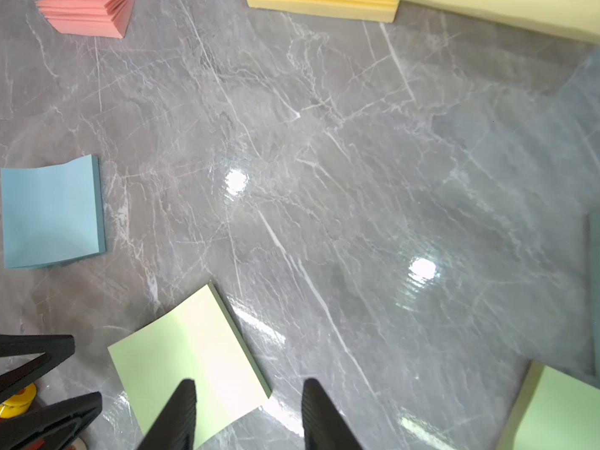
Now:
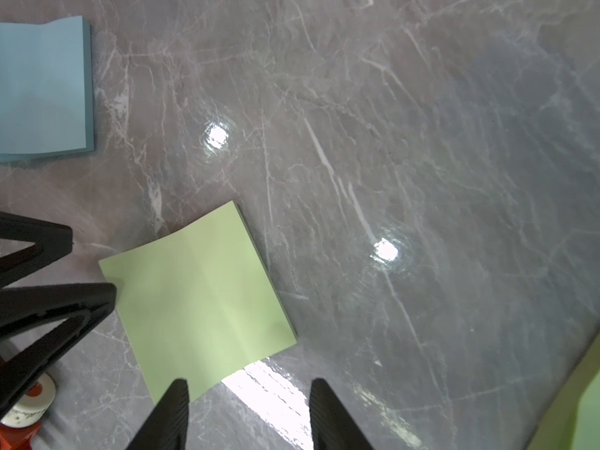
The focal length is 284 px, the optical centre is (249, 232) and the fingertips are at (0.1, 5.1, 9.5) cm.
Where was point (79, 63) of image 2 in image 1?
[91, 188]
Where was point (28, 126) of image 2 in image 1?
[57, 240]
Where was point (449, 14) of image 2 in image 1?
[359, 117]
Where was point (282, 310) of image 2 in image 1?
[255, 372]
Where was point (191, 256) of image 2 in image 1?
[180, 332]
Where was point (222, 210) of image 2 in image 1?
[201, 292]
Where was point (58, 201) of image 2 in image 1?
[82, 293]
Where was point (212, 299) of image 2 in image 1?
[198, 367]
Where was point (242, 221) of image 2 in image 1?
[217, 299]
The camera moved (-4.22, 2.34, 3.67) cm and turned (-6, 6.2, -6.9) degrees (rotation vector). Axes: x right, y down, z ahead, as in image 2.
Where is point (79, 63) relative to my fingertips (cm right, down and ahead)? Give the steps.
Match in image 1: (91, 188)
Lens distortion: small, but non-square pixels can throw off triangulation
Estimated depth ≈ 17.2 cm
Right of the camera ≈ -10.3 cm
Down from the camera ≈ -9.5 cm
Offset = (right, down, depth) − fingertips = (-10.3, -9.5, 17.2) − (0.1, 5.1, 9.5) = (-10.4, -14.6, 7.7) cm
If I closed now, would that point be between the fingertips? no
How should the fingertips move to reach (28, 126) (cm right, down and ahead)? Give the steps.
Match in image 1: (57, 240)
Lens distortion: small, but non-square pixels can throw off triangulation
Estimated depth ≈ 17.4 cm
Right of the camera ≈ -13.6 cm
Down from the camera ≈ -6.1 cm
Offset = (right, down, depth) − fingertips = (-13.6, -6.1, 17.4) − (0.1, 5.1, 9.5) = (-13.7, -11.2, 7.9) cm
If I closed now, would that point be between the fingertips? no
